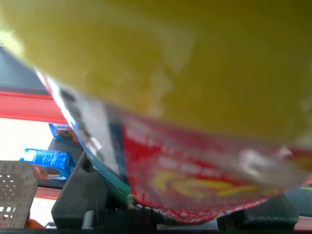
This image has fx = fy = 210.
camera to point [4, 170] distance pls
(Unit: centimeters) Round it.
25 centimeters
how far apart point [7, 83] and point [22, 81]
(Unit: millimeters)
19 millimeters
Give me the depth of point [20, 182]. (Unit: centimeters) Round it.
25 centimeters
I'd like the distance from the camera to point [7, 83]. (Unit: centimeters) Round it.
27 centimeters
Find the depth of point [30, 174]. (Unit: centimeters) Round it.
25 centimeters
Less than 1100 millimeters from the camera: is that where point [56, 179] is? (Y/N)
Y
